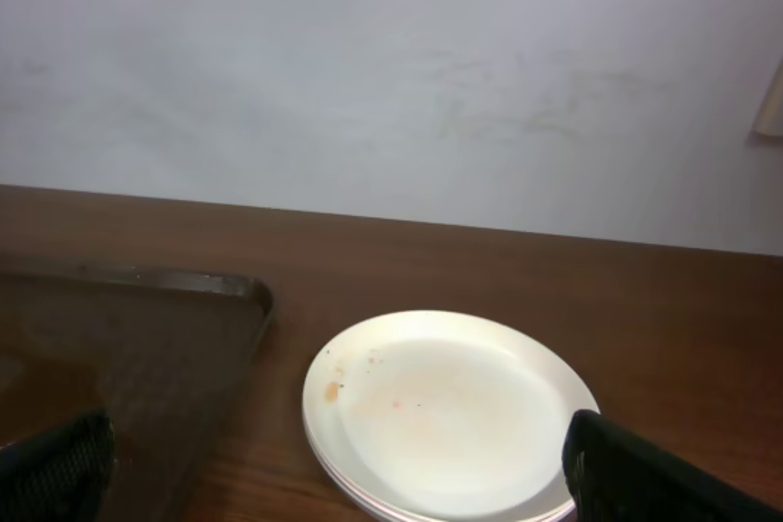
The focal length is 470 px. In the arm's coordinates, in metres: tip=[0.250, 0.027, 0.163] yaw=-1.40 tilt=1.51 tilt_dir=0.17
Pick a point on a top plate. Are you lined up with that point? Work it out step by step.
Top plate: at (448, 413)
Going straight down, the gripper lands: below the picture
Offset right in the picture ≈ 0.078 m
Offset up in the picture ≈ 0.167 m
Picture right, in the arm's axes = (cos(yaw), sin(yaw)) = (cos(-1.40), sin(-1.40)) = (0.170, -0.985)
Picture up, in the arm's axes = (-sin(yaw), cos(yaw)) = (0.985, 0.170)
Move = offset right * picture right + offset up * picture up = 0.078 * (0.170, -0.985) + 0.167 * (0.985, 0.170) = (0.178, -0.048) m
Goal = tip + move = (0.250, 0.027) + (0.178, -0.048) = (0.428, -0.021) m
Length of the move = sqrt(0.178^2 + (-0.048)^2) = 0.184 m
Lined up (within 0.02 m)? 0.184 >= 0.02, so no
